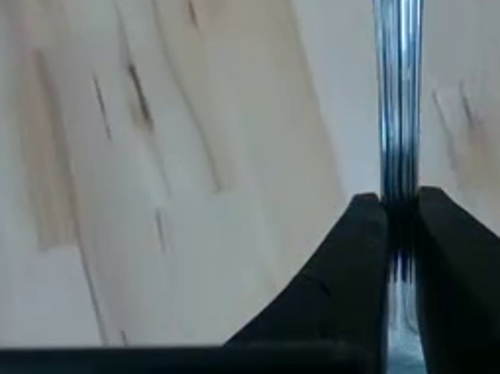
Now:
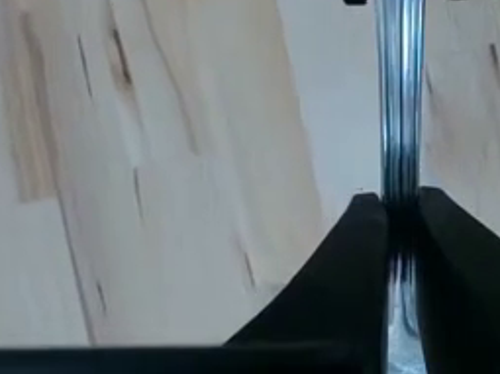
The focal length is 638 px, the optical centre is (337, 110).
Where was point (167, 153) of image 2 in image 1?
[190, 192]
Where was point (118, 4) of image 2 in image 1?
[134, 38]
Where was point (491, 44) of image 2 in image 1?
out of view
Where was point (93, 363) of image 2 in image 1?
on the gripper
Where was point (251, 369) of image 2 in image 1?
on the gripper
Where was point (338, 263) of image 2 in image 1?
on the gripper
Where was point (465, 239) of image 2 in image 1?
on the gripper
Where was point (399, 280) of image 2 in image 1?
on the gripper
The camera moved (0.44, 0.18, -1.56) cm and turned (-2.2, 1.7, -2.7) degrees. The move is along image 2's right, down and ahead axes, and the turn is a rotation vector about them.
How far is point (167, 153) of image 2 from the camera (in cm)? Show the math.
In image 1: (190, 192)
Lens distortion: small
Corrected for the turn = (190, 192) rotated by (2.2, -1.7, 2.7) degrees = (167, 160)
Parallax in y = 160 - 153 = 7 px, too small to triangulate
Depth by eye ≈ 28.3 cm
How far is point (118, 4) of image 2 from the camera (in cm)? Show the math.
In image 1: (134, 38)
Lens distortion: small
Corrected for the turn = (134, 38) rotated by (2.2, -1.7, 2.7) degrees = (116, 2)
Parallax in x = 116 - 118 = -2 px, too small to triangulate
Depth by eye ≈ 28.8 cm
